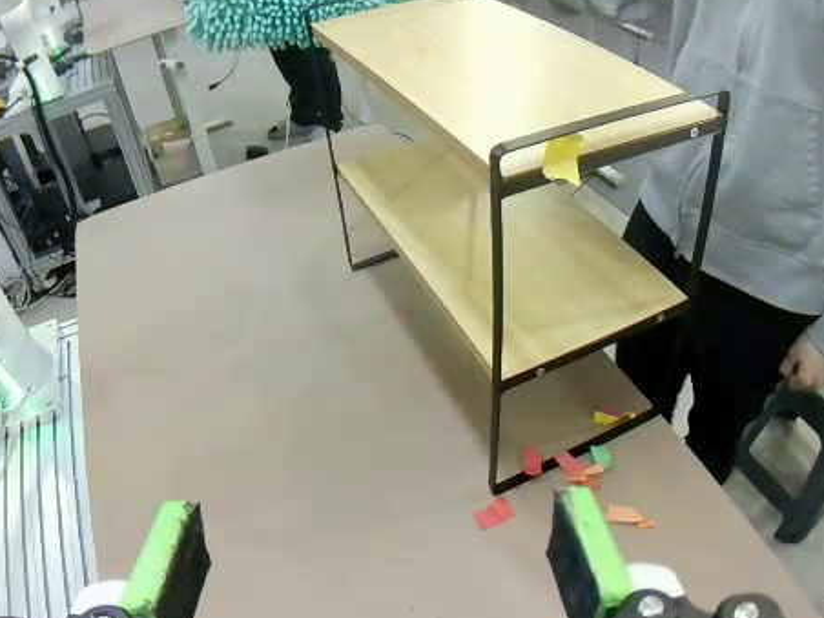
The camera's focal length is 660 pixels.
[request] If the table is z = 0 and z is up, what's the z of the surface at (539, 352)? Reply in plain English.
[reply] Its height is 16.2 centimeters.
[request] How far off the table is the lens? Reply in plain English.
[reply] The camera is at 55.7 centimeters.
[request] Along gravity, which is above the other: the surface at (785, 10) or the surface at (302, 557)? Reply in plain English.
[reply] It's the surface at (785, 10).
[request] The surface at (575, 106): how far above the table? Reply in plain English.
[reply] Its height is 34.3 centimeters.
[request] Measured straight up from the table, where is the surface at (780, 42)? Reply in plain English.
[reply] Its height is 34.8 centimeters.
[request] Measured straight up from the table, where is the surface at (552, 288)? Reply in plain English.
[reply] It's 15.9 centimeters up.
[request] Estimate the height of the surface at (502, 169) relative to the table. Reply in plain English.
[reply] It's 34.6 centimeters up.
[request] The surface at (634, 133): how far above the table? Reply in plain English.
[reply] Its height is 34.3 centimeters.
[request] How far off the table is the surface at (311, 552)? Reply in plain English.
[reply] It's 0.0 centimeters up.
